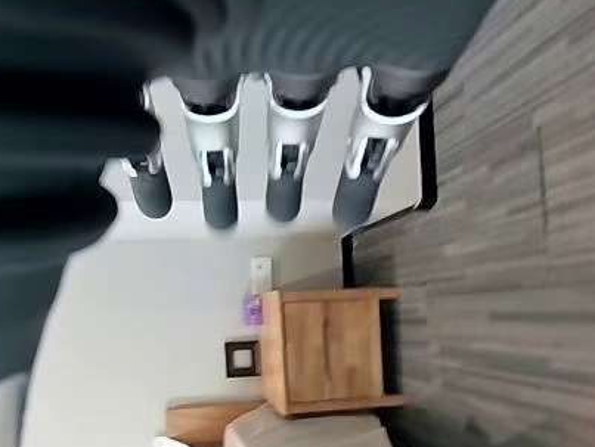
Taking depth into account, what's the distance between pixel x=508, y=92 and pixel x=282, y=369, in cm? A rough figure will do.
It comes to 90 centimetres.
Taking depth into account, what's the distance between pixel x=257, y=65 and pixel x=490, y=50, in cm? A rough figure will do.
It comes to 122 centimetres.
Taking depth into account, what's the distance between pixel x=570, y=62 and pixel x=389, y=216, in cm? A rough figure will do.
It comes to 65 centimetres.
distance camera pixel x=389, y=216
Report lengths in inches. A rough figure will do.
61 inches or so.
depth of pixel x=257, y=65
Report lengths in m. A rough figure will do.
About 0.09 metres from the camera.
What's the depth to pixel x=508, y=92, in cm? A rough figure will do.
Looks like 113 centimetres.
